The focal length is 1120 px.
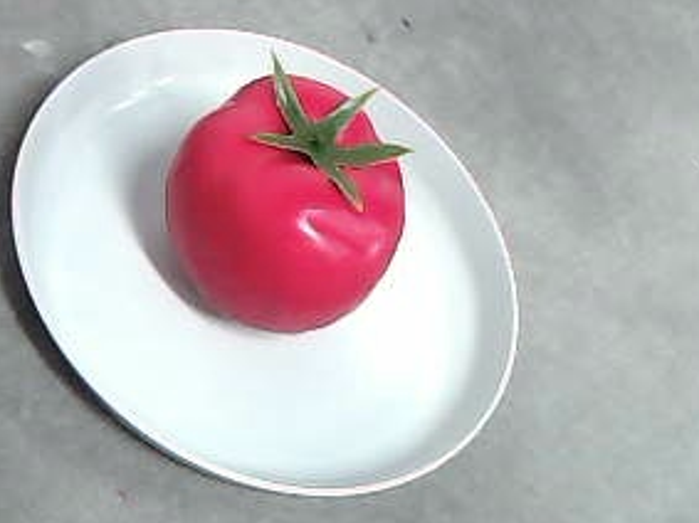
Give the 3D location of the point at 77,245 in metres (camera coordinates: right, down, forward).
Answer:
(-0.090, -0.005, 0.374)

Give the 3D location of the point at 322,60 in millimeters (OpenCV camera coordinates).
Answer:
(-11, -78, 445)

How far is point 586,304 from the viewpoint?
471mm

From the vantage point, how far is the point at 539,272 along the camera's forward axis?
46.9 cm

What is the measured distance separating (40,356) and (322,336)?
0.325 ft

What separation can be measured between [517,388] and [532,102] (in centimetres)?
15.4

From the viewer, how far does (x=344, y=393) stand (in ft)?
1.281

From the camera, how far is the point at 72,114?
15.46 inches

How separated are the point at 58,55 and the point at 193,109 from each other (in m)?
0.052

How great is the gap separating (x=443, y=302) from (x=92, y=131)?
14.3 centimetres

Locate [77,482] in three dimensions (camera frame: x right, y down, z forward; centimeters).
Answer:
(-8.2, 6.7, 33.7)

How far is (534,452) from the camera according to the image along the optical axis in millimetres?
418

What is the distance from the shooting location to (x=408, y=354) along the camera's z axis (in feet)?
1.349

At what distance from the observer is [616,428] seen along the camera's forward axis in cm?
44.2

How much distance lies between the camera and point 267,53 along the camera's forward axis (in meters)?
0.442

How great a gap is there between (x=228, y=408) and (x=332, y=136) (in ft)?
0.312

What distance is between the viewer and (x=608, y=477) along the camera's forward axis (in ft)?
1.402

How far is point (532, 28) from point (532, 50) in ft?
0.050
